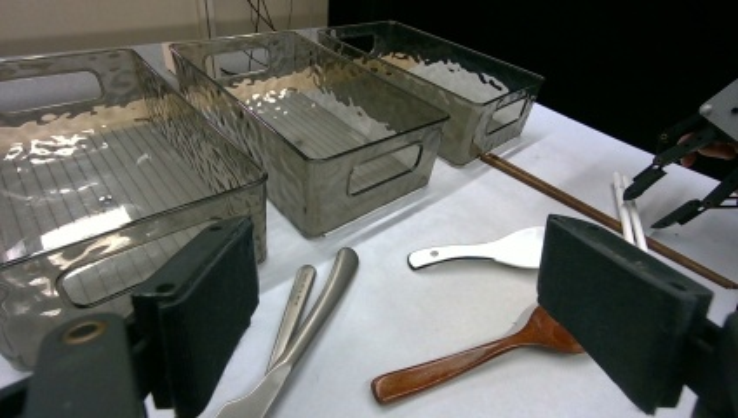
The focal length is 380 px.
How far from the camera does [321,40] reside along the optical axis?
1.667 feet

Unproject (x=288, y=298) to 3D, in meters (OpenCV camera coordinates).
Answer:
(-0.055, 0.061, 0.259)

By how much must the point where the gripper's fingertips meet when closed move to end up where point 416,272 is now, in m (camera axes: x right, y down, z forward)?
(0.028, 0.041, 0.181)

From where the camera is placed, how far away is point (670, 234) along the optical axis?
0.376 metres

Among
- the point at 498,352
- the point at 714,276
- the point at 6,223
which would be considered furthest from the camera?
the point at 714,276

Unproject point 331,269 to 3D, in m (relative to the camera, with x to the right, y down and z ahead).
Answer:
(-0.027, 0.044, 0.280)

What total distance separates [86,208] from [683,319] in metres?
0.362

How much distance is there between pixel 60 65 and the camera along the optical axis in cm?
34.2

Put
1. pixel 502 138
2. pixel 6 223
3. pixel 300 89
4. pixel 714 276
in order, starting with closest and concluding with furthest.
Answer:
pixel 6 223, pixel 714 276, pixel 502 138, pixel 300 89

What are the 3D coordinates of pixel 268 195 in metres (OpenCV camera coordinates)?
(-0.087, -0.012, 0.329)

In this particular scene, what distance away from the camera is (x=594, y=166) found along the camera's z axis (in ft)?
1.518

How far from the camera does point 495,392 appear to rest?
0.749 feet

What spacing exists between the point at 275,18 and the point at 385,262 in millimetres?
1064

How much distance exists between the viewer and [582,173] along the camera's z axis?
0.447 meters

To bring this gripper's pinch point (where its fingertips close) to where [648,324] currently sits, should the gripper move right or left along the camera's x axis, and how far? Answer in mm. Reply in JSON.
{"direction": "right", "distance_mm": 41}

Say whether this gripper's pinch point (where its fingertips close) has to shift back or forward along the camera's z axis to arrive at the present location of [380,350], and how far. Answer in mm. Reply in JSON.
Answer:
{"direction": "forward", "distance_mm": 126}

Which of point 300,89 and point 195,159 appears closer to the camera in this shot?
point 195,159

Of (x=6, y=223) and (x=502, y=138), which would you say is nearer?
(x=6, y=223)

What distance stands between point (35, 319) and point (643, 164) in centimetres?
61.0

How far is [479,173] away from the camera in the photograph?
0.417m

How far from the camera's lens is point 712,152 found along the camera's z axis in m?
0.337

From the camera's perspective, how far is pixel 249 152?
327 mm

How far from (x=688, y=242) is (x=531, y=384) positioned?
0.261 metres

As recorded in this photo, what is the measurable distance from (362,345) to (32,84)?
408 mm

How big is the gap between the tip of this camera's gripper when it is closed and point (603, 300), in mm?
54

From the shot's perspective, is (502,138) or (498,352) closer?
(498,352)

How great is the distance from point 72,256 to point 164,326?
15.8cm
